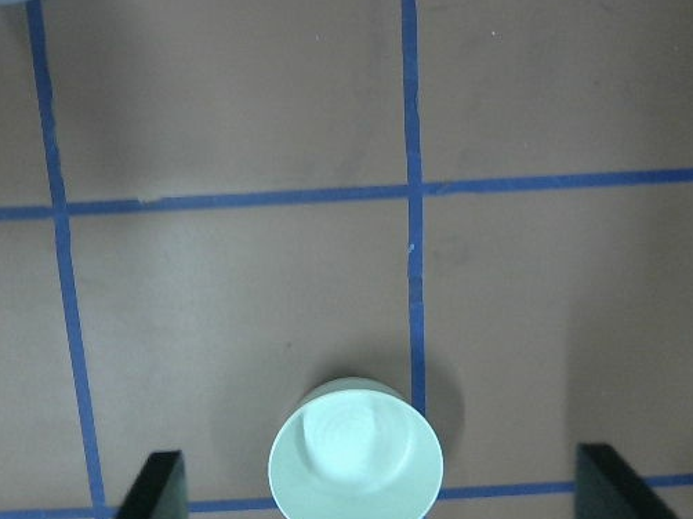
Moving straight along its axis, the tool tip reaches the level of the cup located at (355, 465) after 31.1 cm.
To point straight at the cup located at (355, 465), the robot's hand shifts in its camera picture down.
